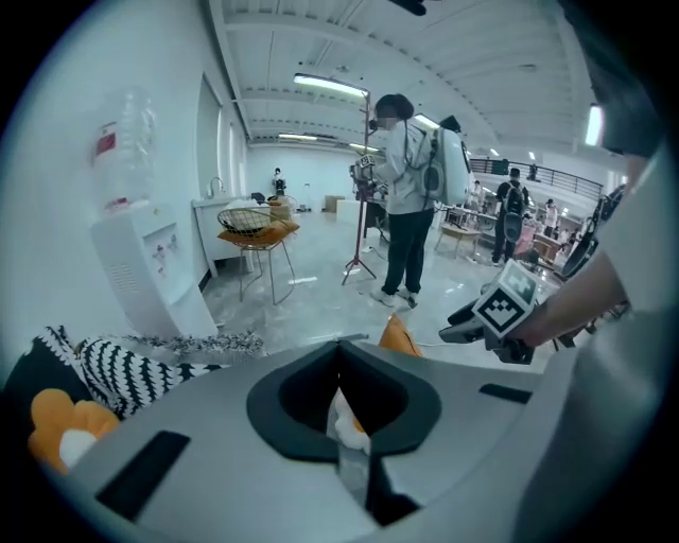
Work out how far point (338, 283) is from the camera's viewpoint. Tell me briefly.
It's 157cm away.

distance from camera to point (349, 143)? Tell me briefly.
I'd say 498cm.

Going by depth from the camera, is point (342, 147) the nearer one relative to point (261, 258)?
No.

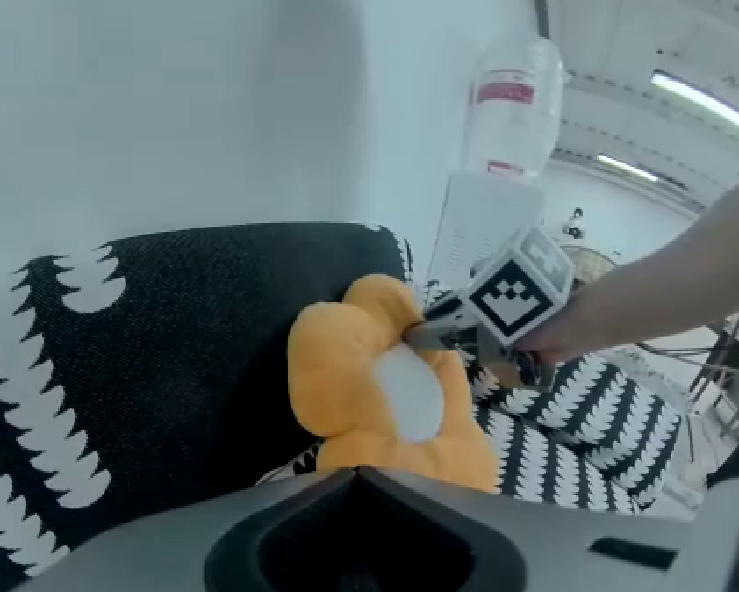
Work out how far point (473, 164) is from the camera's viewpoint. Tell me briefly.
It's 79cm away.

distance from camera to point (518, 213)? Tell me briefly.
I'd say 70cm.

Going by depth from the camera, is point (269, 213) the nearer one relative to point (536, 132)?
Yes.

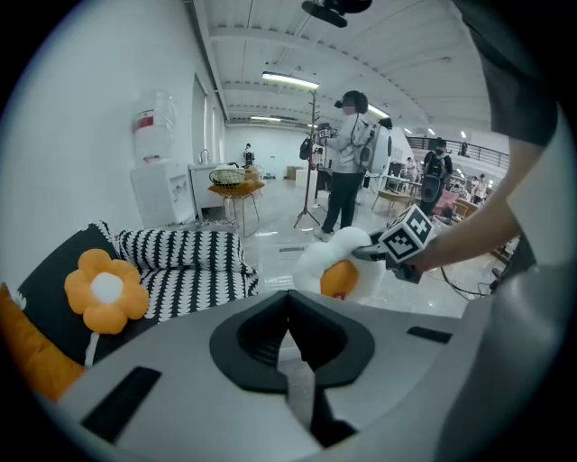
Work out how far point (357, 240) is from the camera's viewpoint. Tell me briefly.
It's 33cm away.

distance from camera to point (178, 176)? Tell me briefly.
I'd say 73cm.

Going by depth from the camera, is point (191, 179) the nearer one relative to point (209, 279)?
No.

